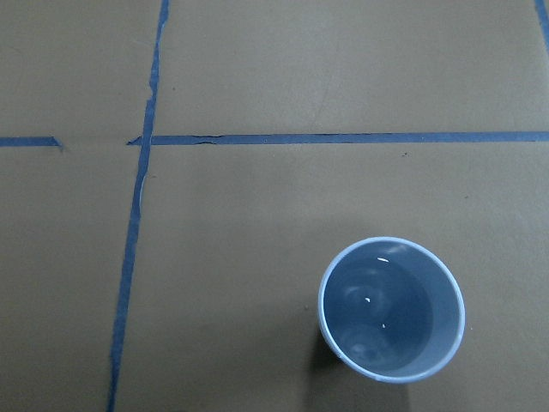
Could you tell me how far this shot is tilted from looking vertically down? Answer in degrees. Approximately 20 deg.
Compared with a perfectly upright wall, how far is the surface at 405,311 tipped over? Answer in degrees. Approximately 9 deg.
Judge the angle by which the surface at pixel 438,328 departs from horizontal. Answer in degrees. Approximately 84 deg.
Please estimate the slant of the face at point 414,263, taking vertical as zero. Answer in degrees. Approximately 6 deg.
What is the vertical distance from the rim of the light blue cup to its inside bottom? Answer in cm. Approximately 10.1 cm.
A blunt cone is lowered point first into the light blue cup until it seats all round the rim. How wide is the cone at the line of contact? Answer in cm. Approximately 7.3 cm.
